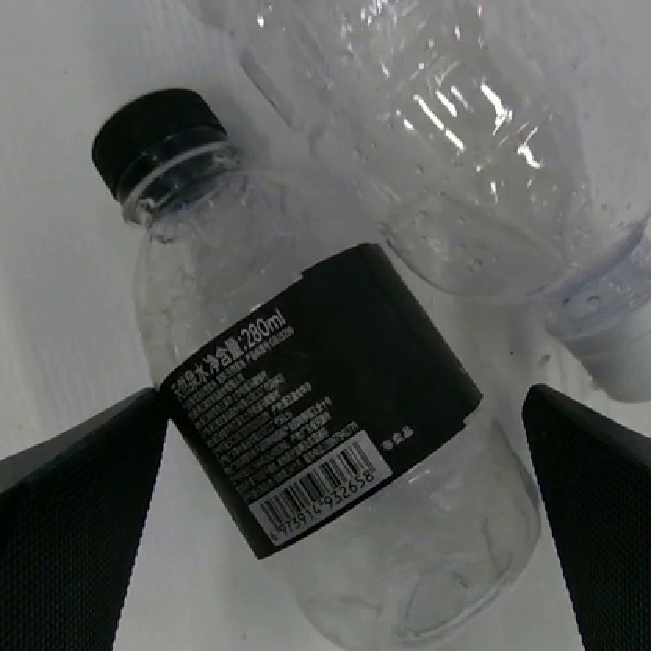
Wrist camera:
Prompt: To get the black cap at (x=160, y=133) farther from the gripper, should someone slide it left or right in the camera image?
Response: left

Prompt: Of the two ends of the x-interval covering the black-labelled bottle at (x=330, y=431) and the black cap at (x=160, y=133), which, left or right, is set by the black-labelled bottle at (x=330, y=431)?
Response: right

